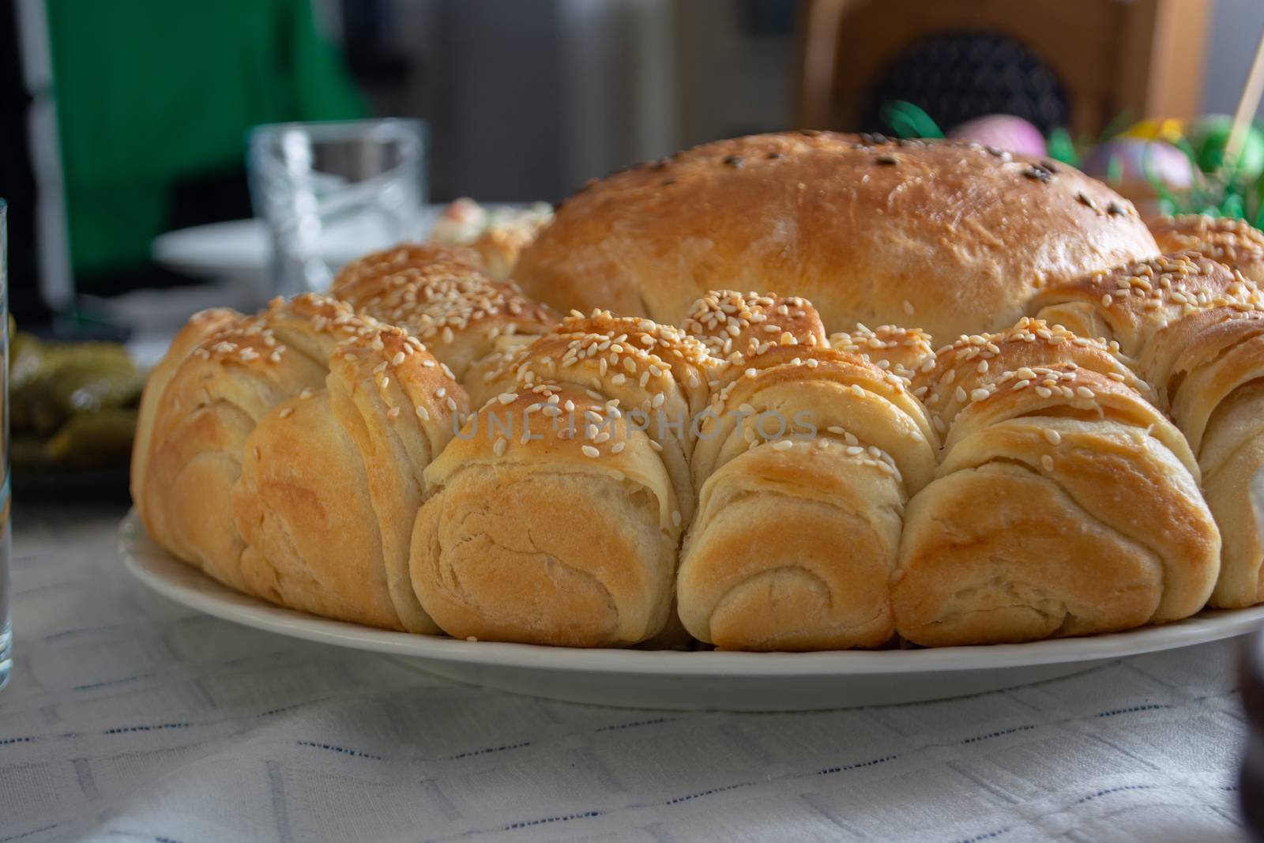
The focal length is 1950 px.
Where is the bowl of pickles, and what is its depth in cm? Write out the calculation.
Location: (71, 413)
Edge pixels: (67, 343), (75, 491)
Span in pixels = √((75 − 67)² + (491 − 343)²) = 148 px
Physical span ≈ 5.6 cm
Depth = focal length × physical span / span in pixels = 1950 × 5.6 / 148 = 73.8 cm
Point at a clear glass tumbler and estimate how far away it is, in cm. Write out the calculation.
Location: (335, 192)
Edge pixels: (271, 234), (425, 134)
Span in pixels = √((425 − 271)² + (234 − 134)²) = 184 px
Physical span ≈ 9.0 cm
Depth = focal length × physical span / span in pixels = 1950 × 9.0 / 184 = 95.4 cm
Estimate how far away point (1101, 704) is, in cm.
58.7
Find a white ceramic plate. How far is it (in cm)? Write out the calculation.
Location: (257, 248)
Edge pixels: (153, 258), (522, 205)
Span in pixels = √((522 − 153)² + (258 − 205)²) = 373 px
Physical span ≈ 19.4 cm
Depth = focal length × physical span / span in pixels = 1950 × 19.4 / 373 = 101.4 cm
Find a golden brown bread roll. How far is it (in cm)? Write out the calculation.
Location: (833, 233)
Edge pixels: (520, 258), (1141, 223)
Span in pixels = √((1141 − 520)² + (258 − 223)²) = 622 px
Physical span ≈ 20.7 cm
Depth = focal length × physical span / span in pixels = 1950 × 20.7 / 622 = 64.9 cm
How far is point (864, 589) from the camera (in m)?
0.565
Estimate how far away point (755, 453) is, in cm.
56.7
